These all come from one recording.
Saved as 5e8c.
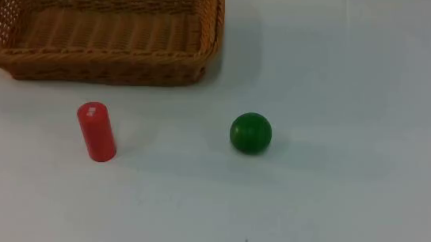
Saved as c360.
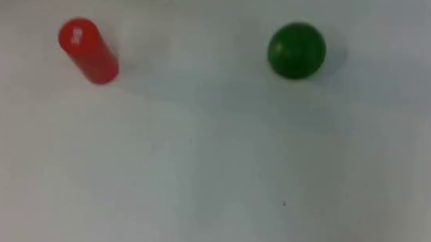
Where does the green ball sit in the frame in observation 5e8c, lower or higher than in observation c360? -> lower
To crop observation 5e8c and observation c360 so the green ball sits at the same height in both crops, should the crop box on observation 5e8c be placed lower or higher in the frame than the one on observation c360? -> lower
